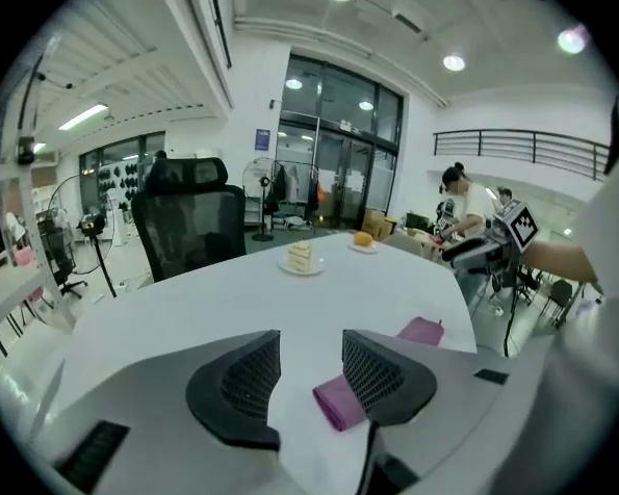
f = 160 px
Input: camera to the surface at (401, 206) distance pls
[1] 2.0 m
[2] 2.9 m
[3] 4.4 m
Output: 3
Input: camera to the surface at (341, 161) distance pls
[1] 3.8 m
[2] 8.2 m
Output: 1
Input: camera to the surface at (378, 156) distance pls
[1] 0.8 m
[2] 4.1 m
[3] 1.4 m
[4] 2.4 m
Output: 2
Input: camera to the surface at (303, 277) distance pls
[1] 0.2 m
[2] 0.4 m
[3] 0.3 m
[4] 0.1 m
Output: 2
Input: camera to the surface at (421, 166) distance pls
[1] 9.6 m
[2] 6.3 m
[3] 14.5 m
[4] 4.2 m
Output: 4
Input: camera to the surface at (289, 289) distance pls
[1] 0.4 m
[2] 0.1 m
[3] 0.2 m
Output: 1
